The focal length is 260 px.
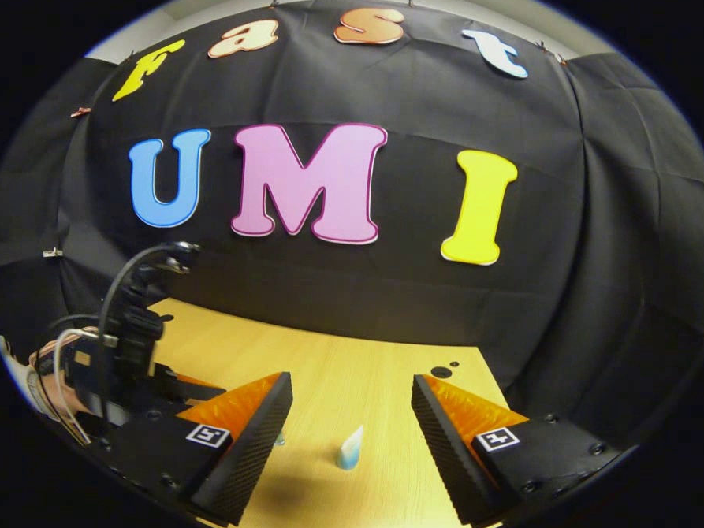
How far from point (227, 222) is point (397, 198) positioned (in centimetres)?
42.8

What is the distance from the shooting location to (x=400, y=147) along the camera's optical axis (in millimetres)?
500

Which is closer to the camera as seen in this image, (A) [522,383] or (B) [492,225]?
(B) [492,225]

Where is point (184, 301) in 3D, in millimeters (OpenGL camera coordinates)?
(-611, -153, -766)

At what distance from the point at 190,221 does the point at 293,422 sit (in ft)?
2.037

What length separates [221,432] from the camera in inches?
2.55

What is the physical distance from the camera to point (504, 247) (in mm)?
561

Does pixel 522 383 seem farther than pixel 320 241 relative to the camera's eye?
Yes

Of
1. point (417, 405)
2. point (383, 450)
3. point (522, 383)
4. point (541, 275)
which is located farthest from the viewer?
point (522, 383)

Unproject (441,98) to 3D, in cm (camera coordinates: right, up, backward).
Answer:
(21.2, 44.8, -45.1)

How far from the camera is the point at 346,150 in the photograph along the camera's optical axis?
50.6cm

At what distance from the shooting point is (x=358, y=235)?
0.576 metres

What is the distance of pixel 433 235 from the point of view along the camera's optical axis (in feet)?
1.852

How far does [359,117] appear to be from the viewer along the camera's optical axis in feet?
1.575

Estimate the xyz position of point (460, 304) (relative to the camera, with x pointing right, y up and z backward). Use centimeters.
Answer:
(29.2, -12.4, -62.9)

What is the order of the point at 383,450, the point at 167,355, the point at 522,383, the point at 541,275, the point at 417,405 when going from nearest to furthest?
the point at 417,405, the point at 383,450, the point at 167,355, the point at 541,275, the point at 522,383

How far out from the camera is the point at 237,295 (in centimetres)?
70.0

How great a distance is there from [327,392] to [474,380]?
0.372 m

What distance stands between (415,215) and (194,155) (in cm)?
59.6

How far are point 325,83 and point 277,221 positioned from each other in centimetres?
41.1

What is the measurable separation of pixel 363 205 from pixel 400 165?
0.440 feet

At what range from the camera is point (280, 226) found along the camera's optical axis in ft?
1.911

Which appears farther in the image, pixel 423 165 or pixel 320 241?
pixel 320 241
